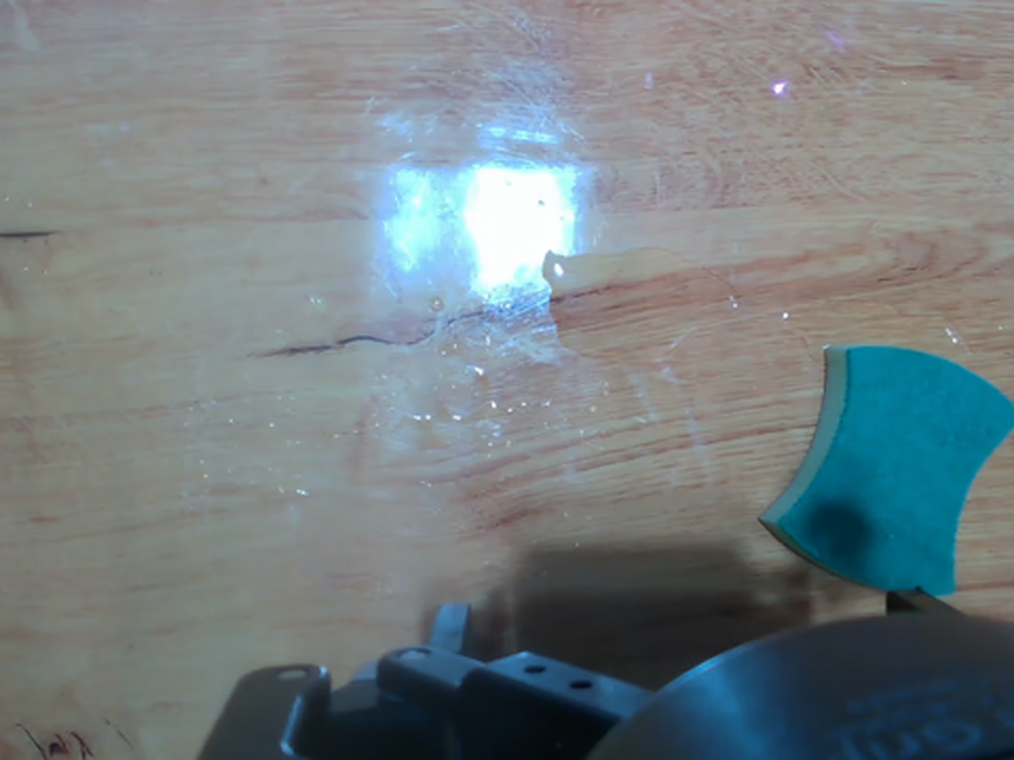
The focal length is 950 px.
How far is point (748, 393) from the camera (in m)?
0.426
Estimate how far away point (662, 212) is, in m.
0.424
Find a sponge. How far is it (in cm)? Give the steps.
Pixel: (915, 423)
Edges: (849, 576), (933, 358)
Span in pixels = sqrt((933 - 849)^2 + (576 - 358)^2) = 234 px
Actual span: about 9.7 cm
Depth = focal length * actual span / span in pixels = 950 * 9.7 / 234 = 39.4 cm
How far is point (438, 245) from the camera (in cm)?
42.5
